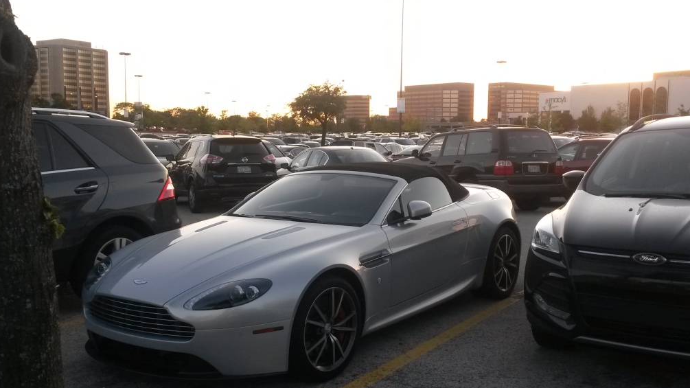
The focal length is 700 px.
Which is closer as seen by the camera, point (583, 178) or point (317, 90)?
point (583, 178)

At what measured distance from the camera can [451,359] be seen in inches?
198

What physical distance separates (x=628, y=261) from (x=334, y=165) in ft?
10.2

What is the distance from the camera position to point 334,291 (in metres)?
4.69

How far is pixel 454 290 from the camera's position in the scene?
6.02m

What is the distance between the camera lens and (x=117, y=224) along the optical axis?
678 cm

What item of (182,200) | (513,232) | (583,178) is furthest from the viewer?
(182,200)

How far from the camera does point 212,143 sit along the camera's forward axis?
50.3 ft

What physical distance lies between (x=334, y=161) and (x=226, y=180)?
2.37 meters

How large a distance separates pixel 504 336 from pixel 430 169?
5.55 ft

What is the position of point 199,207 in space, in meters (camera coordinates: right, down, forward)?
(-3.18, 0.30, 15.34)

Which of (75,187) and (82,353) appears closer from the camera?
(82,353)

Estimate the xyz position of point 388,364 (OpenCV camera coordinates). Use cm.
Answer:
(31, 122, 495)

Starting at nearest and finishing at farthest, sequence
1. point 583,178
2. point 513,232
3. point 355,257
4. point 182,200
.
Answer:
point 355,257
point 583,178
point 513,232
point 182,200

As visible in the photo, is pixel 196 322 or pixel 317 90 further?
pixel 317 90

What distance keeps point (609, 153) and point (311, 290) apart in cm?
295

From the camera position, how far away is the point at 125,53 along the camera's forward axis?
65658 millimetres

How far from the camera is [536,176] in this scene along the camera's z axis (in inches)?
540

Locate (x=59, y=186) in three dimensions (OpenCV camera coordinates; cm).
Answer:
(-255, -7, 629)

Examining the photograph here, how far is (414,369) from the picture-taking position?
4.85m

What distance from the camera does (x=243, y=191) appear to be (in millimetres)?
15200

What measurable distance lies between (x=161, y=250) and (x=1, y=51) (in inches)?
107

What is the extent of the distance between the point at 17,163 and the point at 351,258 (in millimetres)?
2611
